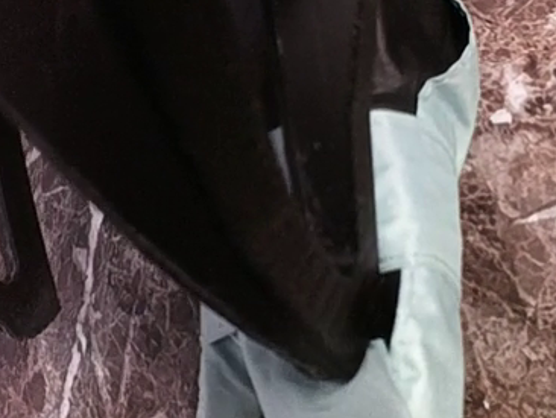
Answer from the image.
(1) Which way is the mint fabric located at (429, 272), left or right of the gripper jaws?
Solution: Should be right.
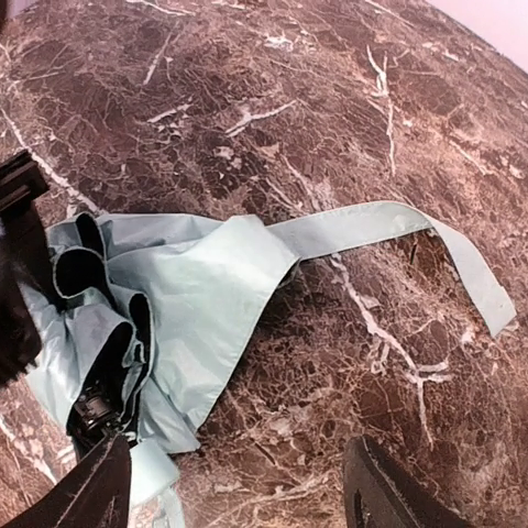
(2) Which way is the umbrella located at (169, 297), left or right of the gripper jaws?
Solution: Should be left.
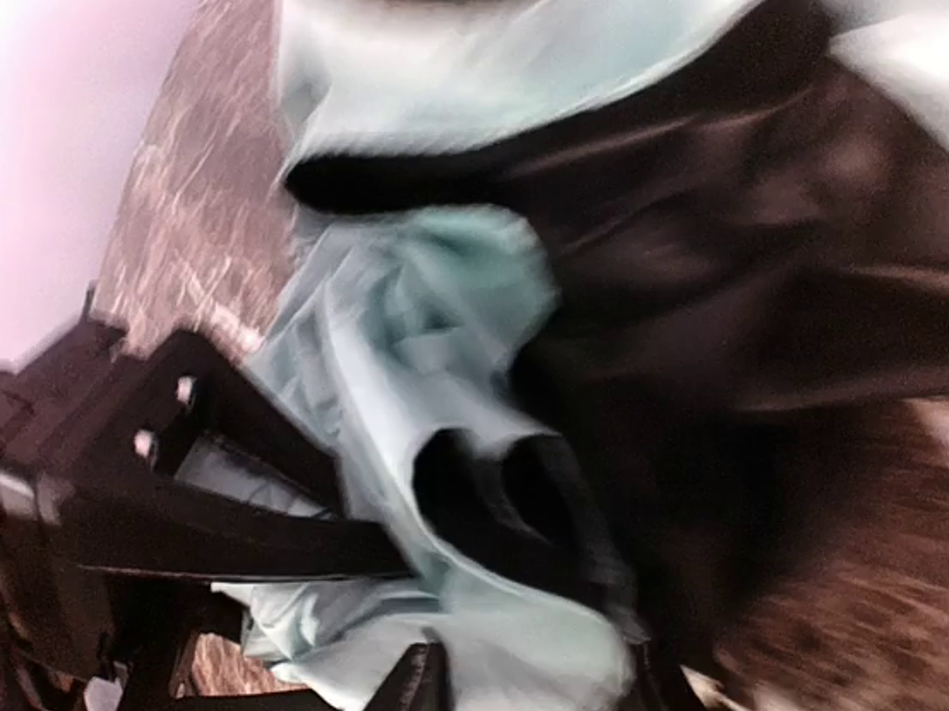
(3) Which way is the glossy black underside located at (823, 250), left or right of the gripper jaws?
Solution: Should be right.
